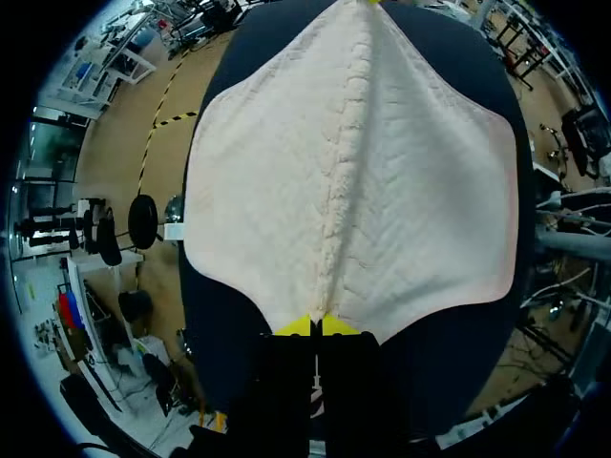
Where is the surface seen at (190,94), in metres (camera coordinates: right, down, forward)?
(-1.008, -1.161, 1.117)

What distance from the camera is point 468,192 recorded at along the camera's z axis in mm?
214

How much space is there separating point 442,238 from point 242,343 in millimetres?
364

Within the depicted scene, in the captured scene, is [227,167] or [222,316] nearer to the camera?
[227,167]

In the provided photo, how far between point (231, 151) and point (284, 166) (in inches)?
3.93

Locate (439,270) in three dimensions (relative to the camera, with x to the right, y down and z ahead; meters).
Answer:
(0.169, 0.045, 0.231)

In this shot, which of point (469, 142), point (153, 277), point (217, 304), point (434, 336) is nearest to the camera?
point (469, 142)

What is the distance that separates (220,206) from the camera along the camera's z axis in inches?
11.17

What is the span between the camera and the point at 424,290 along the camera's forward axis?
0.785 feet

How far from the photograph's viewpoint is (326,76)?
22.5cm

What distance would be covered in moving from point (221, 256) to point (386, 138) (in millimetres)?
288

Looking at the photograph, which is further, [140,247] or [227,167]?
[140,247]

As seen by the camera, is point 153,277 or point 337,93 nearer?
point 337,93

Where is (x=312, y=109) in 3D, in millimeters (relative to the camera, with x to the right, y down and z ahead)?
(-1, -174, 238)

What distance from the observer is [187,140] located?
1138mm

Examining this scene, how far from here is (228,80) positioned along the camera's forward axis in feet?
0.928

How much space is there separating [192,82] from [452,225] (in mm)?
1996

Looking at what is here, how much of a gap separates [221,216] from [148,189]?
158.8 centimetres

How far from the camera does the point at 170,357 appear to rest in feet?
4.436

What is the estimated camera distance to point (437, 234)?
0.754 ft

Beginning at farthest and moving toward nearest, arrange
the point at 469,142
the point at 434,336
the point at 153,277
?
the point at 153,277, the point at 434,336, the point at 469,142

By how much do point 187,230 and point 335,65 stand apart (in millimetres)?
356

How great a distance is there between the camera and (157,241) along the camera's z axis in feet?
4.105
